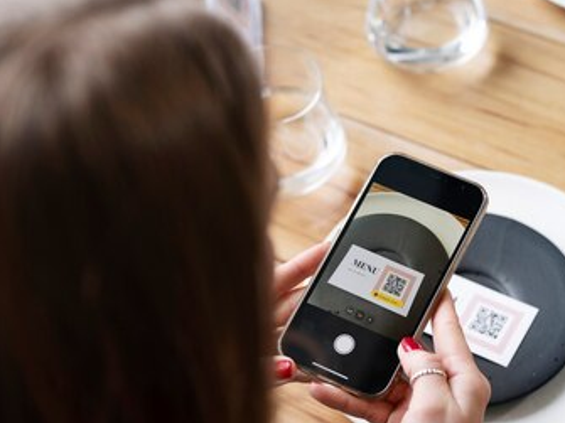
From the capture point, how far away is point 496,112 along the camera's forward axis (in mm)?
1089

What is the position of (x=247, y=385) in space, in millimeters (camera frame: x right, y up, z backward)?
(-18, -90, -585)

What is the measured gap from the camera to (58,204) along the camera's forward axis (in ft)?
1.58

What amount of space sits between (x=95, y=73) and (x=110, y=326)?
4.5 inches

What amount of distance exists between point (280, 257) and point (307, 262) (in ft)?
0.28

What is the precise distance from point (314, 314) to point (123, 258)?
1.38 ft

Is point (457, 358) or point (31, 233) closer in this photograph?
point (31, 233)

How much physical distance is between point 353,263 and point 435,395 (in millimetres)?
139

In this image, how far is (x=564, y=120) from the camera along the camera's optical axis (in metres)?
1.07

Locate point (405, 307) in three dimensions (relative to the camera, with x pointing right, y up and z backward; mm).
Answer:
(99, -77, -892)

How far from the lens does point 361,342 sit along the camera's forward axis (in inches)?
35.0

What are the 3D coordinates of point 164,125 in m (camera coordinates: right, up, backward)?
(-0.05, 0.04, -0.50)

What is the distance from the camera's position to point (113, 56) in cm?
49

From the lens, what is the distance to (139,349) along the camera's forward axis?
1.72 ft

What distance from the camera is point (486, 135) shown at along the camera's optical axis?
107 centimetres

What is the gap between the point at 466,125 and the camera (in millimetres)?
1083

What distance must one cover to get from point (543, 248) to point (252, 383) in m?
0.45

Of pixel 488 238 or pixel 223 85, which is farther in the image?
pixel 488 238

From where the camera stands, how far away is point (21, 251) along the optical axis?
1.60 feet

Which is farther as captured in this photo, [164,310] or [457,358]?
[457,358]

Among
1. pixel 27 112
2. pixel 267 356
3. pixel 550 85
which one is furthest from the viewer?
pixel 550 85

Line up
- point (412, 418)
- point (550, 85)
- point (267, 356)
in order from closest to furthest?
point (267, 356) < point (412, 418) < point (550, 85)

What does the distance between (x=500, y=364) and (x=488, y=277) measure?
0.28 ft
